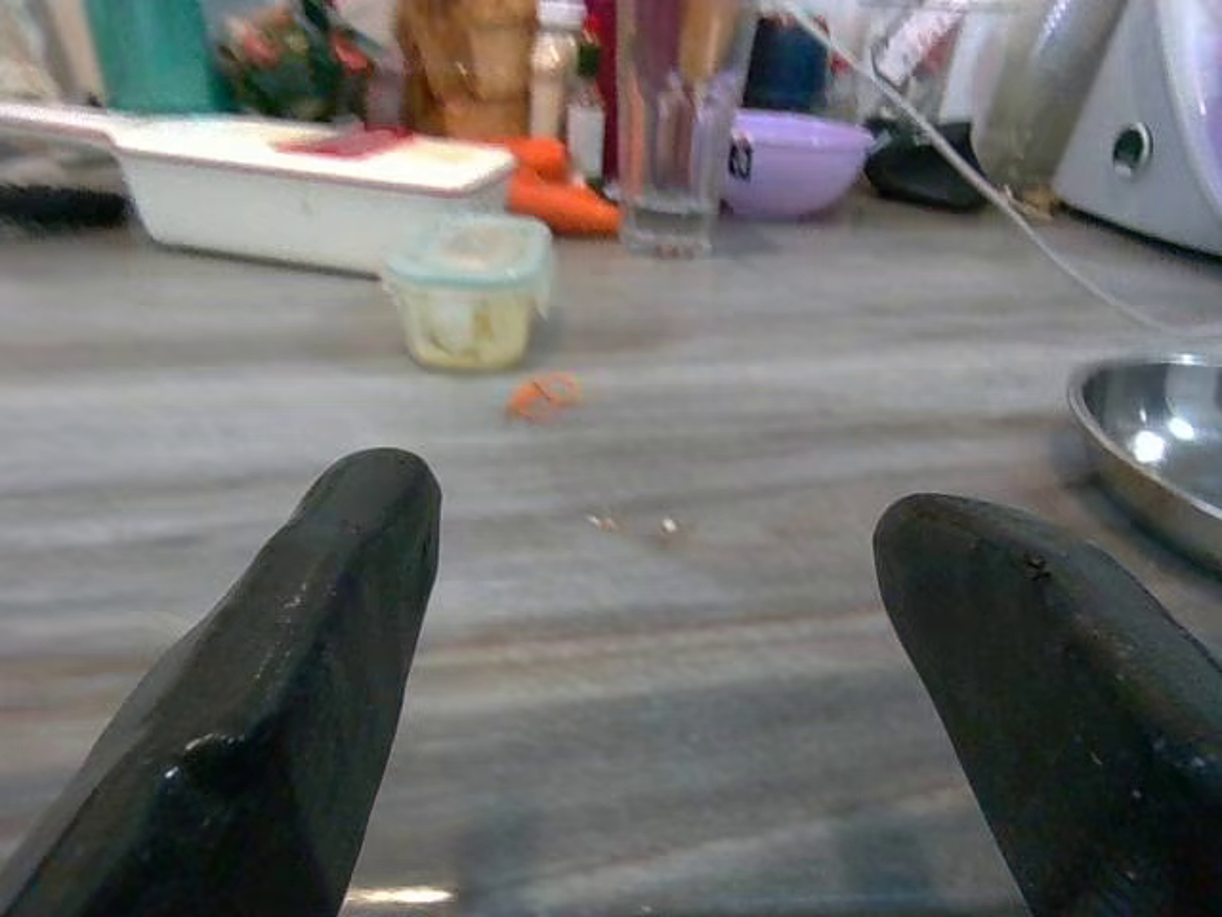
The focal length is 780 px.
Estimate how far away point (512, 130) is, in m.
0.626
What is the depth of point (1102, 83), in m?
0.639
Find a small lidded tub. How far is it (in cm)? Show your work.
Location: (468, 287)
Opposite edges: (390, 293), (550, 293)
Size in the image = 550 - 390 = 160 px
Actual size ≈ 6.8 cm
Distance = focal length × actual size / size in the image = 780 × 6.8 / 160 = 33.1 cm
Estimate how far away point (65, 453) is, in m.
0.260
